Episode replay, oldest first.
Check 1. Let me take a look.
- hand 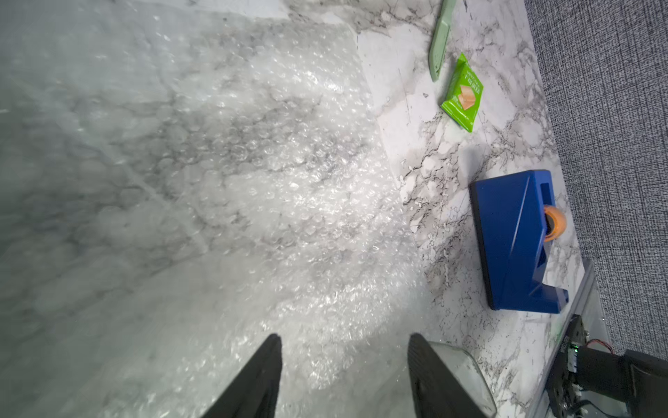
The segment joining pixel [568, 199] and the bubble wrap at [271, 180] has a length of 28.9 inches.
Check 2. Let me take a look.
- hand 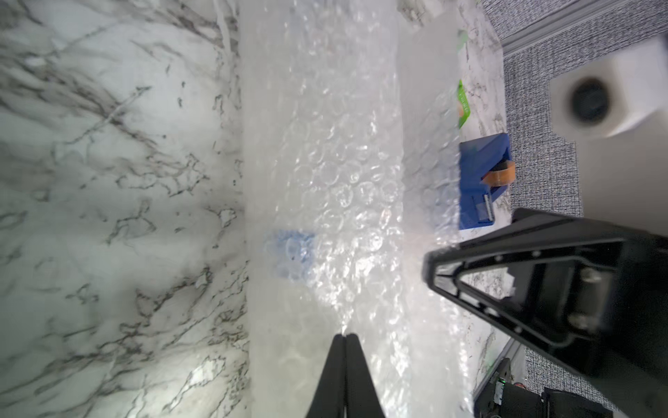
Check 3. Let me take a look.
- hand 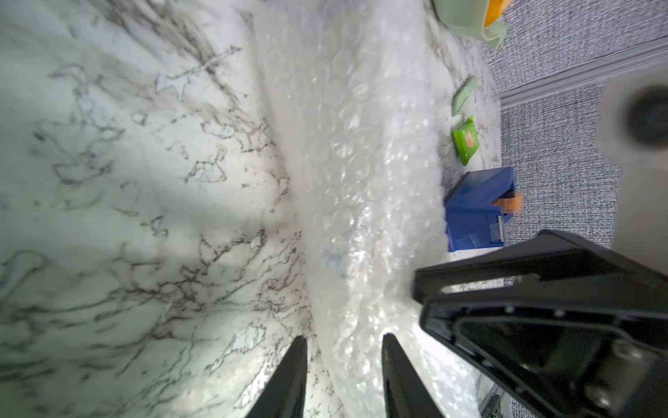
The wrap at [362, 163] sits 3.8 inches from the camera.
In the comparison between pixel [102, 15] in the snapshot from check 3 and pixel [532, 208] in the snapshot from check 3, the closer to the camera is pixel [102, 15] in the snapshot from check 3.
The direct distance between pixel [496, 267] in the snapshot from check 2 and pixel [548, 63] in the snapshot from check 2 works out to 30.3 inches.
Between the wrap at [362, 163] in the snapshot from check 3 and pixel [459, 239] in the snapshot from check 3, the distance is 9.4 inches.
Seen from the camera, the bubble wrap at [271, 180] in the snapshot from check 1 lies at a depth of 6.1 inches.
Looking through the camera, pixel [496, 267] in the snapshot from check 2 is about 4.5 inches away.
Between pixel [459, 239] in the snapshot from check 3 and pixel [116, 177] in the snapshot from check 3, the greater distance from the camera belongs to pixel [459, 239] in the snapshot from check 3.
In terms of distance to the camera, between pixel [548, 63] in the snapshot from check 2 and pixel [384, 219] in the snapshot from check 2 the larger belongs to pixel [548, 63] in the snapshot from check 2.
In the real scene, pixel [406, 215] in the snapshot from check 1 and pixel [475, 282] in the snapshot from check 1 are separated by 5.4 inches, point to point.
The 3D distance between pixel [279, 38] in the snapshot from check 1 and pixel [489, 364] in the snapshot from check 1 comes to 15.0 inches.
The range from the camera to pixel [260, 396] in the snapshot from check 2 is 5.0 inches.
